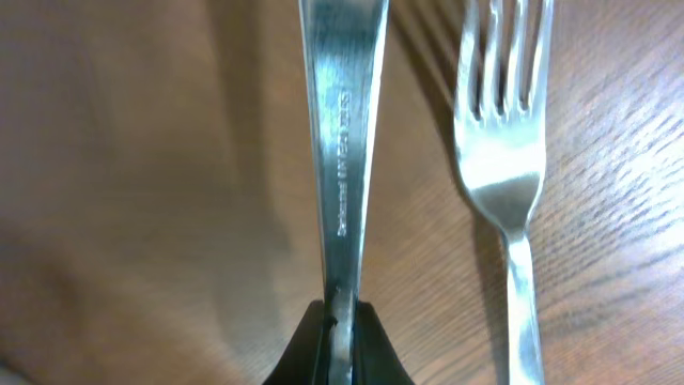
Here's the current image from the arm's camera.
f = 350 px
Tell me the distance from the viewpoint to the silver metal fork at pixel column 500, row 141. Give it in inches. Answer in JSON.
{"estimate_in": 4.2}

